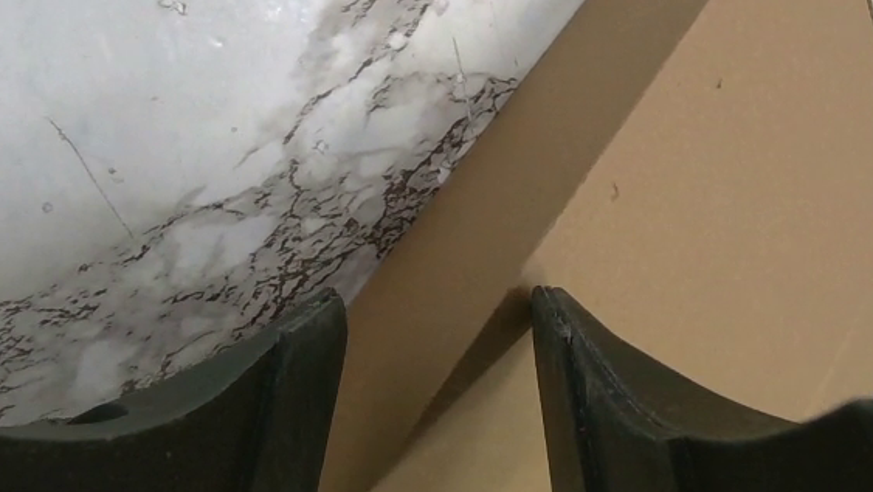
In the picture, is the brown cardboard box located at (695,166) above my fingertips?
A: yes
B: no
A
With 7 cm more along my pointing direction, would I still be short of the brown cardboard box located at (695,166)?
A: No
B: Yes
A
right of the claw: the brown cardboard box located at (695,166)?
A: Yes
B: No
A
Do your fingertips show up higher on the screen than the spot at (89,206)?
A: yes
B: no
B
